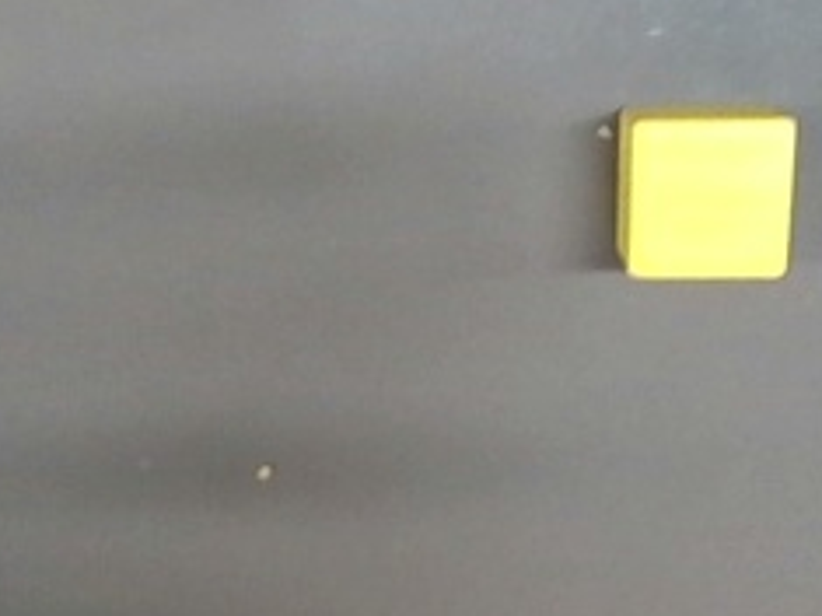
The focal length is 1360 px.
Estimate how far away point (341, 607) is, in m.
0.52
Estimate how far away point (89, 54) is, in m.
0.46
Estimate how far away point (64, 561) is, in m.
0.52
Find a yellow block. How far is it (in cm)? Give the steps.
Location: (708, 176)
Edges: (620, 194), (792, 194)
Apparent size = 792 - 620 = 172 px
Physical size ≈ 5.4 cm
Depth = focal length · physical size / apparent size = 1360 · 5.4 / 172 = 42.7 cm
